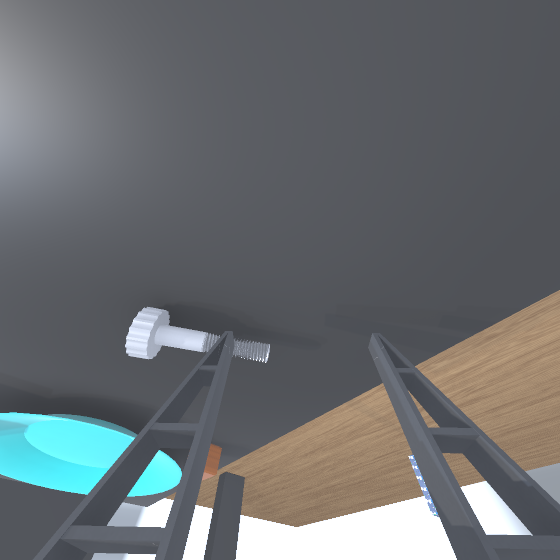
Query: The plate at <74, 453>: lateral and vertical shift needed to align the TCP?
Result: left: 9.8 inches, down: 8.7 inches
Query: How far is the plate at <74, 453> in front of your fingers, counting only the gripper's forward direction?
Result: about 1.4 inches
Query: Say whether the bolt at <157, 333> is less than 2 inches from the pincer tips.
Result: no
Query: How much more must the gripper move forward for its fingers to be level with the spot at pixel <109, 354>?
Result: about 1.3 inches
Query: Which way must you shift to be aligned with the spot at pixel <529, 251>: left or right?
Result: right
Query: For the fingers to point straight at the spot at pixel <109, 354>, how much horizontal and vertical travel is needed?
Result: left: 5.5 inches, down: 2.0 inches
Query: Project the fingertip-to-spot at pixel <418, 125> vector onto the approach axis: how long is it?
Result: about 1.0 inches
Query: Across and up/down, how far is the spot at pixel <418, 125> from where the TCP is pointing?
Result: right: 1.7 inches, up: 3.5 inches
